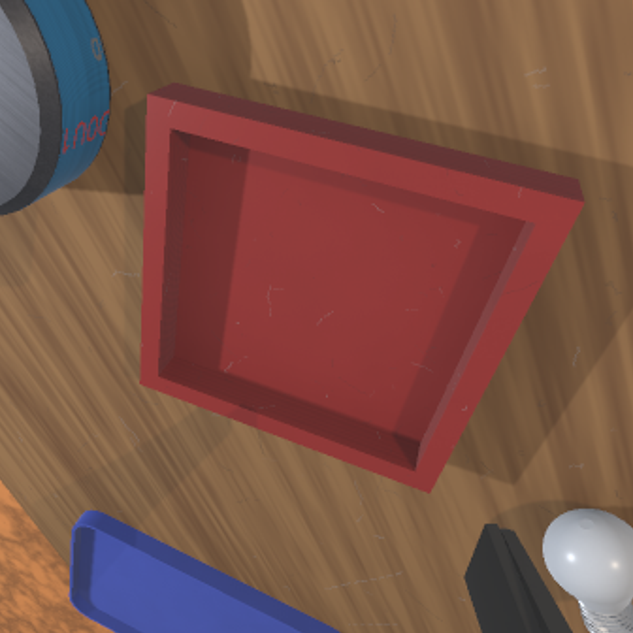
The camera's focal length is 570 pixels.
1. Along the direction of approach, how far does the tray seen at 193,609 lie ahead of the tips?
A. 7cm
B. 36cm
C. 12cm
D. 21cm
C
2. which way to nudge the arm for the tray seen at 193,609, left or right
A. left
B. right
A
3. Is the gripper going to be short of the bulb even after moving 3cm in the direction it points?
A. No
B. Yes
B
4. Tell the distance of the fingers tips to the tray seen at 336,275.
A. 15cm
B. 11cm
B
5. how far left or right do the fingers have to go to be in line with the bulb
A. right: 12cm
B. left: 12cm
A
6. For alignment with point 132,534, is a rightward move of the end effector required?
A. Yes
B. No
B
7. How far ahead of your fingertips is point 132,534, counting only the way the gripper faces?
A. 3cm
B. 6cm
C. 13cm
C
